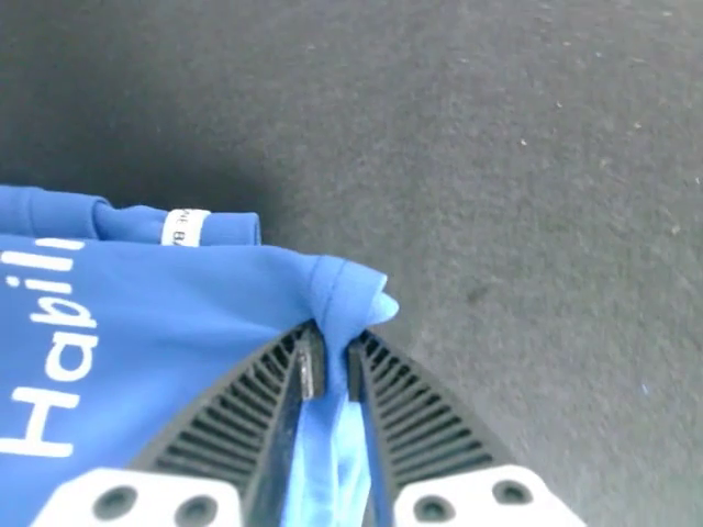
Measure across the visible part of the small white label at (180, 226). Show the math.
Physical span: about 1.2 cm
Endpoints: (163, 226), (201, 228)
Span in pixels = sqrt((201 - 163)^2 + (228 - 226)^2) = 38 px
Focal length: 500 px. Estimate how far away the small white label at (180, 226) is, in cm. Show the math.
Distance = focal length * physical span / span in pixels = 500 * 1.2 / 38 = 15.8 cm
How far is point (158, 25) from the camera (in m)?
0.179
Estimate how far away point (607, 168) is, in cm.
19.6
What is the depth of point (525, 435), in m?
0.185
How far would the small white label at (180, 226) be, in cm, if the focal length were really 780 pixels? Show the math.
Distance = focal length * physical span / span in pixels = 780 * 1.2 / 38 = 24.6 cm
